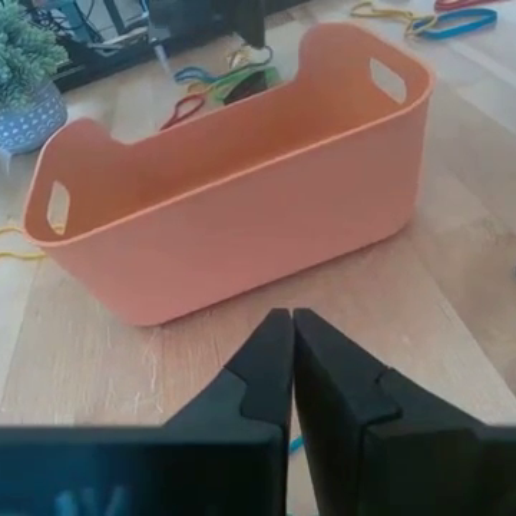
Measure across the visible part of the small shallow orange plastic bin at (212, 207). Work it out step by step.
Physical size ≈ 18.1 cm
Edges: (46, 252), (427, 101)
Size in pixels = √((427 - 46)² + (252 - 101)²) = 410 px
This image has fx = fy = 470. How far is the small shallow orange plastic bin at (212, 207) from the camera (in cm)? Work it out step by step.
Distance from the camera = focal length × physical size / size in pixels = 470 × 18.1 / 410 = 20.7 cm
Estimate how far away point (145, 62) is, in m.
0.636
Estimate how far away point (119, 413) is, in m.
0.225
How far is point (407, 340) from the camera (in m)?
0.208
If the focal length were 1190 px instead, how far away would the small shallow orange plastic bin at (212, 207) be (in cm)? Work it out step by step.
Distance from the camera = focal length × physical size / size in pixels = 1190 × 18.1 / 410 = 52.5 cm
